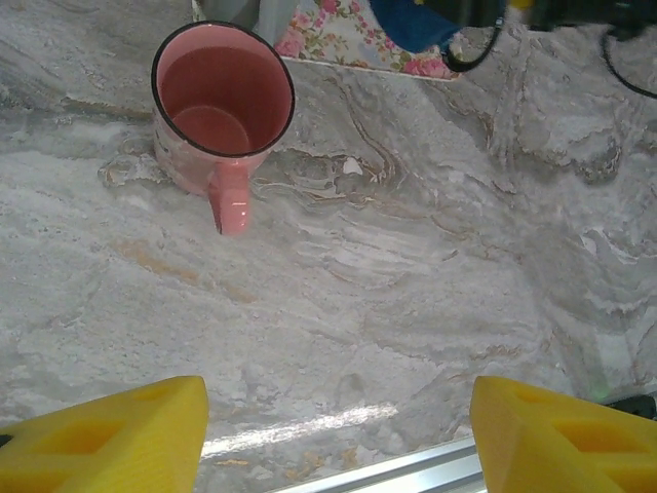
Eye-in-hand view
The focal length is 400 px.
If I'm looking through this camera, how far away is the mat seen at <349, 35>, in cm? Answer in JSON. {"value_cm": 42.1}
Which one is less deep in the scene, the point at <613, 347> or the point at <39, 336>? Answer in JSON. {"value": "point at <39, 336>"}
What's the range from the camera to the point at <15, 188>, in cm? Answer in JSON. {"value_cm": 29.6}
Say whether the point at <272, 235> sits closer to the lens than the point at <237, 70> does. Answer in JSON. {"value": false}
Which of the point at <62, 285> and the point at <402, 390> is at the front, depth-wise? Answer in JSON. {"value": "point at <62, 285>"}
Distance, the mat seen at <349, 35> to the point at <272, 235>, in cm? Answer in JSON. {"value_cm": 23.0}
